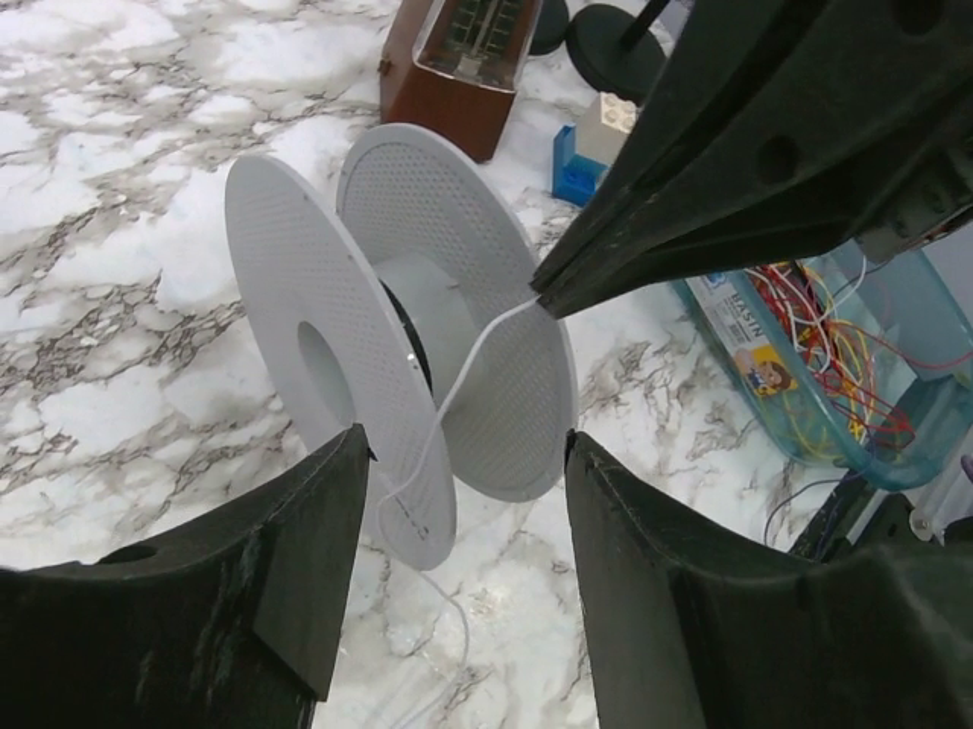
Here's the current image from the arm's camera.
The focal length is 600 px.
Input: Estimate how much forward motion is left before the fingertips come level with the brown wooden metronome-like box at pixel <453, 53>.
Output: 34.5 centimeters
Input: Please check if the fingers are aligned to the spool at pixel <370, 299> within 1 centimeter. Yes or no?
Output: no
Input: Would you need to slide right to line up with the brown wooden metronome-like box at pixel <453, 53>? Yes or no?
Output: no
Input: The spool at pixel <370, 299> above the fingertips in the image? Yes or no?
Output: yes
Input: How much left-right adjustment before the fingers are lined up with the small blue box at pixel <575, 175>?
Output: right: 7.8 centimeters
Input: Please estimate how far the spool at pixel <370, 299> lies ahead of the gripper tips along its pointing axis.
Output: 6.2 centimeters
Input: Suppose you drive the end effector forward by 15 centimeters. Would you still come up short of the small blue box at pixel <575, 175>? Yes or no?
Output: yes
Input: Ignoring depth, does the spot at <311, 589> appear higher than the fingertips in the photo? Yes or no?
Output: no
